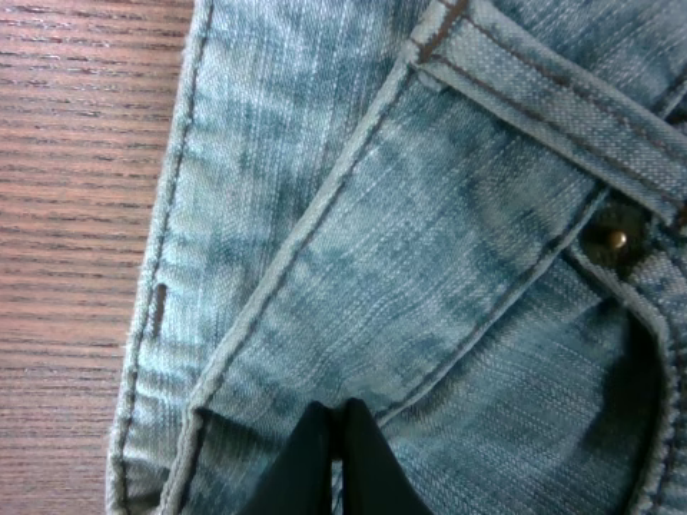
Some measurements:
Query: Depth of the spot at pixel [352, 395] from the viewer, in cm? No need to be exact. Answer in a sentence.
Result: It's about 9 cm away.
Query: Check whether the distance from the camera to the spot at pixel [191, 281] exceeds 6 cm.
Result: yes
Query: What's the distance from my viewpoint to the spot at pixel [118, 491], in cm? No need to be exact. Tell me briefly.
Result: Somewhere near 11 cm.
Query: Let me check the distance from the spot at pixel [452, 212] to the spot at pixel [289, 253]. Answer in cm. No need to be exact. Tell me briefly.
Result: Close to 3 cm.
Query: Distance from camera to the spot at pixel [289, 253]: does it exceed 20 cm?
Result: no
